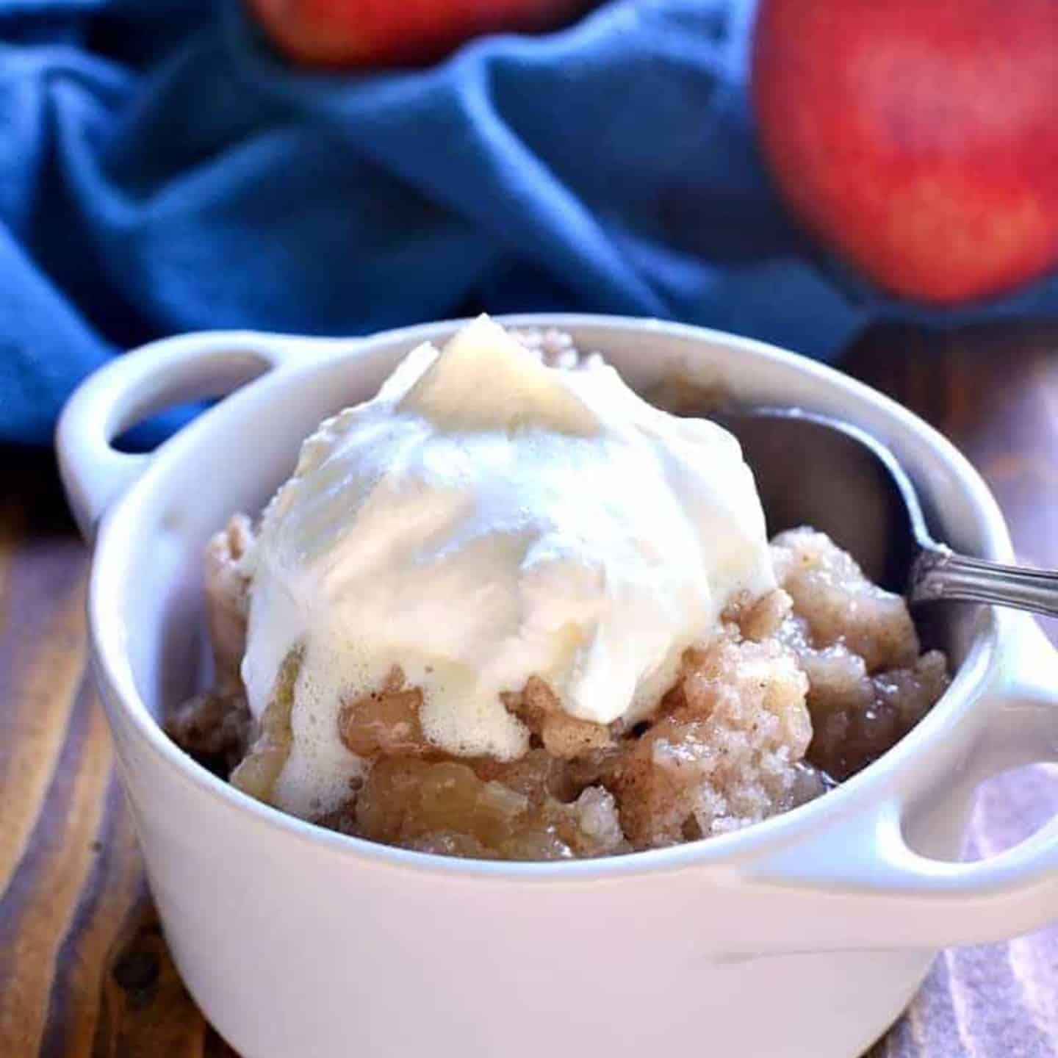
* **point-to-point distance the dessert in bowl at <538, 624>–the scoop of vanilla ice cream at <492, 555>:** 1cm
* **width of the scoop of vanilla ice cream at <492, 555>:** 6cm
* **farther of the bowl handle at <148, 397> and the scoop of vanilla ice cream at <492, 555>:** the bowl handle
